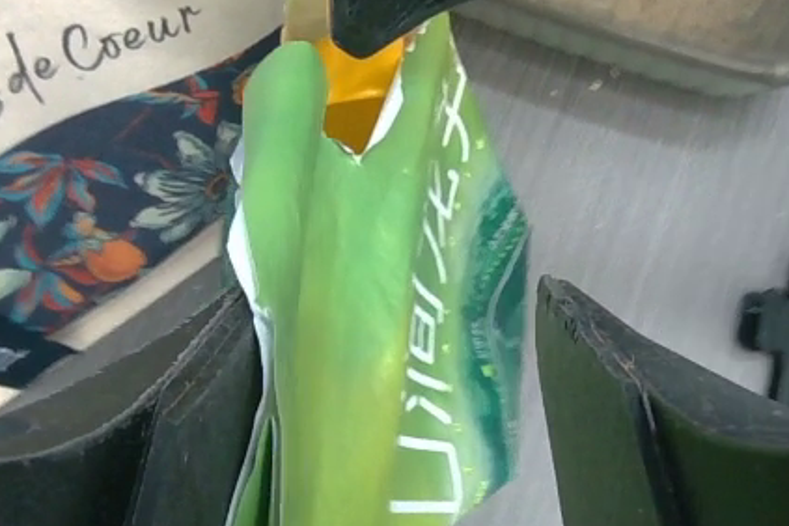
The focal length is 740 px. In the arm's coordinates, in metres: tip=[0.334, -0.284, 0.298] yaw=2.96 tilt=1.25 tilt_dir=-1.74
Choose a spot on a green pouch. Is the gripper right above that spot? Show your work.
Green pouch: at (379, 258)
Where the gripper would land: (418, 362)
Offset right in the picture ~ -0.010 m
Offset up in the picture ~ 0.022 m
Picture right, in the arm's axes = (cos(yaw), sin(yaw)) = (cos(2.96), sin(2.96)) = (-0.984, 0.181)
Picture up, in the arm's axes = (-sin(yaw), cos(yaw)) = (-0.181, -0.984)
Move = offset right * picture right + offset up * picture up = -0.010 * (-0.984, 0.181) + 0.022 * (-0.181, -0.984) = (0.006, -0.023) m
New position = tip + move = (0.334, -0.284) + (0.006, -0.023) = (0.340, -0.307) m
Length of the move = sqrt(0.006**2 + (-0.023)**2) = 0.024 m
Lined up (within 0.02 m)? 0.024 >= 0.02, so no
